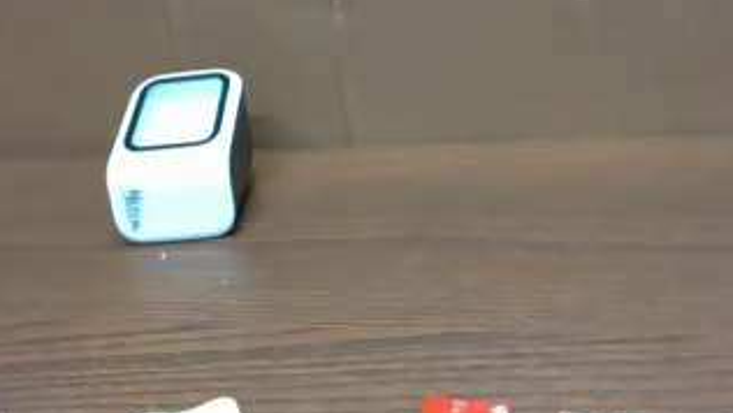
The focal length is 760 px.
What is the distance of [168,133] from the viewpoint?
54.0cm

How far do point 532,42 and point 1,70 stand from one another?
0.491 metres

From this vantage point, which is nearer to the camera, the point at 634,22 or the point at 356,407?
the point at 356,407

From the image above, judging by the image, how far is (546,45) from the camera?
1.912 ft

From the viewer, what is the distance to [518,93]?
1.989 ft

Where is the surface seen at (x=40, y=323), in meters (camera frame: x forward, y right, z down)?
(0.468, -0.202, 0.072)

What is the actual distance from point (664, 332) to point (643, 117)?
0.254m

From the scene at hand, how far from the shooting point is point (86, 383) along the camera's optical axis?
41.2 cm

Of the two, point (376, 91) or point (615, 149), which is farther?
point (376, 91)

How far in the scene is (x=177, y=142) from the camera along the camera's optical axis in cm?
53.2

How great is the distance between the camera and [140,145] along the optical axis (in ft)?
1.761

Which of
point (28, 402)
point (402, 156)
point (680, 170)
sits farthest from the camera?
point (402, 156)

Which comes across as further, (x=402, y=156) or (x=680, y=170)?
(x=402, y=156)

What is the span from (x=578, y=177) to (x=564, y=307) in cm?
15.9

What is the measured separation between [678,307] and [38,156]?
598 mm

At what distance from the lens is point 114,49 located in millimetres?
668

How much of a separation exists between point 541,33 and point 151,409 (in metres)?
0.392

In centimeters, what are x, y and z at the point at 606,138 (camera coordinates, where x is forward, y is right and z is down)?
(60.7, 19.4, -5.6)

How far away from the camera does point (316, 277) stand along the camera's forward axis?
0.478 m

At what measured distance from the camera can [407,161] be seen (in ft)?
2.011

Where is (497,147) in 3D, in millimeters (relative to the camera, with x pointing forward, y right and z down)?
(614, 107, -49)

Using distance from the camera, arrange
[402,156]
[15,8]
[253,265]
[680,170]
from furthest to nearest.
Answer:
[15,8] → [402,156] → [680,170] → [253,265]

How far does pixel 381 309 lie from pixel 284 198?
0.173 meters
